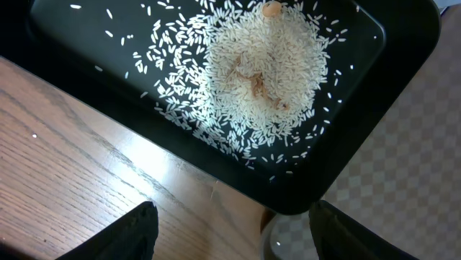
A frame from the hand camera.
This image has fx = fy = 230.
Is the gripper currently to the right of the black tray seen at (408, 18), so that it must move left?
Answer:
No.
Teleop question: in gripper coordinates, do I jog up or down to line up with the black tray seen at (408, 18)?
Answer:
You'd move up.
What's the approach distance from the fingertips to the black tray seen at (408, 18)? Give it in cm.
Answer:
Close to 12.5cm.
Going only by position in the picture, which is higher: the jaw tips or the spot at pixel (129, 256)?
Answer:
In the picture, the jaw tips appear higher than the spot at pixel (129, 256).
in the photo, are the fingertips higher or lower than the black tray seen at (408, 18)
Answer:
In the photo, the fingertips appear lower than the black tray seen at (408, 18).
